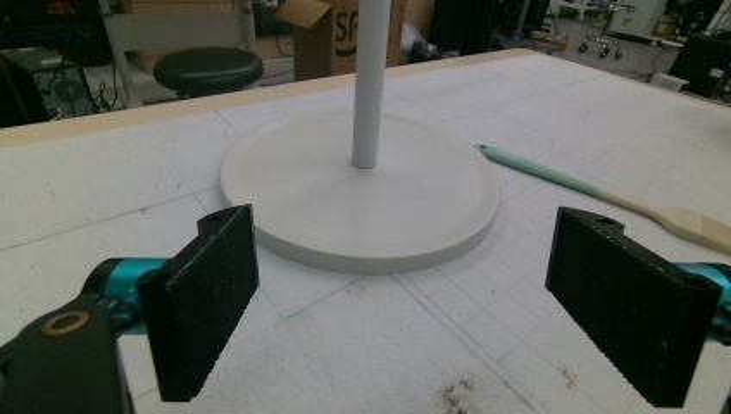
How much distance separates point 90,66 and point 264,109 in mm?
2556

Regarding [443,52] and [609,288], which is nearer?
[609,288]

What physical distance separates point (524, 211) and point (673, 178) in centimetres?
17.6

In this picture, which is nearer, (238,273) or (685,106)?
(238,273)

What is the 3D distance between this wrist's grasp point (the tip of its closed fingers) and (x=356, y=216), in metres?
0.123

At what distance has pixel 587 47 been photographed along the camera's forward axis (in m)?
3.819

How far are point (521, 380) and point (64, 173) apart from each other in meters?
0.319

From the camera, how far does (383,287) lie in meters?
0.205

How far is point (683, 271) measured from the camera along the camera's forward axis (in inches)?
2.63

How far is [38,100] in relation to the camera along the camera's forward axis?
49.98 inches

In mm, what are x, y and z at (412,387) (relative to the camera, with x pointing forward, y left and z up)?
(160, -20, -77)

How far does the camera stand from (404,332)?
182 millimetres

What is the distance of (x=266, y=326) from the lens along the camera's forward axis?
0.178m

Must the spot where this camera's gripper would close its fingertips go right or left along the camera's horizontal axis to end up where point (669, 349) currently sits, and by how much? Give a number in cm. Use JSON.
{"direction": "right", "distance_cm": 4.2}

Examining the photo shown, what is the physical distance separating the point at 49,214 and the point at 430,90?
0.398 m

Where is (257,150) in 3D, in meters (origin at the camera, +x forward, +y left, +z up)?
(0.291, 0.084, 0.044)

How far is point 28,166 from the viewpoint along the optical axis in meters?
0.269

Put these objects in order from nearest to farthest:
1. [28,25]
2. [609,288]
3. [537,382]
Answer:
1. [609,288]
2. [537,382]
3. [28,25]

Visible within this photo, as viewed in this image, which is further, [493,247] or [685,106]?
[685,106]

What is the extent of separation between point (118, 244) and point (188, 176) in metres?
0.076

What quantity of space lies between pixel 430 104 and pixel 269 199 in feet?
0.852

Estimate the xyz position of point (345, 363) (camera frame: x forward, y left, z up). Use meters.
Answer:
(0.166, 0.009, -0.069)

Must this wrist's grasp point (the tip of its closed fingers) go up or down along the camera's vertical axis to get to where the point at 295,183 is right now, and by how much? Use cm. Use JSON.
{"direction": "up", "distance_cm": 2.4}

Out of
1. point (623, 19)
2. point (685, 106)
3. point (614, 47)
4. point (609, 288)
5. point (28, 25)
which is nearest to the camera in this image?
point (609, 288)

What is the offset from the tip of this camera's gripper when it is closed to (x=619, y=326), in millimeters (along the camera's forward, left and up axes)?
(-39, -41, -17)

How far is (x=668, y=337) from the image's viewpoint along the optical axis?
64 mm

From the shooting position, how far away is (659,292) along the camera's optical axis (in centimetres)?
6.6
